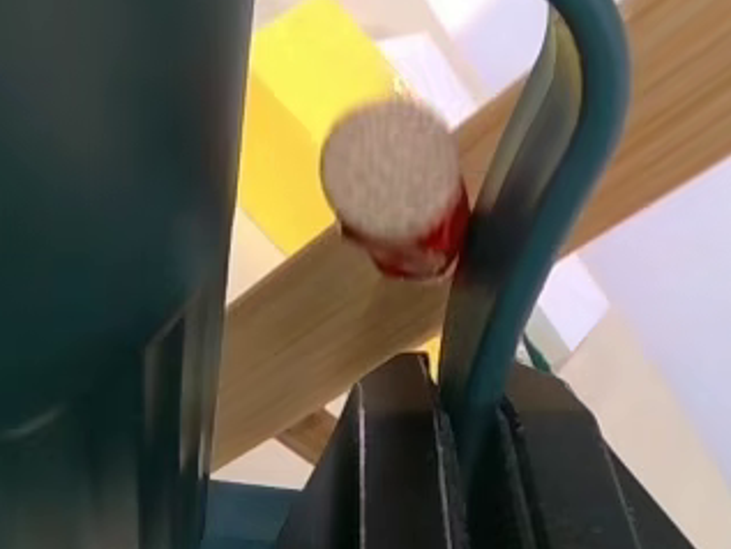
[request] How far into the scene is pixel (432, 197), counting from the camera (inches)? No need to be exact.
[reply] 3 inches
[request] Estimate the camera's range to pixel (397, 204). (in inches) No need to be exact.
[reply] 3 inches
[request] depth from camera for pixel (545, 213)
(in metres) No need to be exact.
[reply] 0.07 metres
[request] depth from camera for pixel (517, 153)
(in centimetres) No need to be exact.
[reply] 8 centimetres
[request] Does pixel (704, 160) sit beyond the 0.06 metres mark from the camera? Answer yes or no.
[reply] Yes
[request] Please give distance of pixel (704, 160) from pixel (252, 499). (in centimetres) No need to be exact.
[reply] 7 centimetres
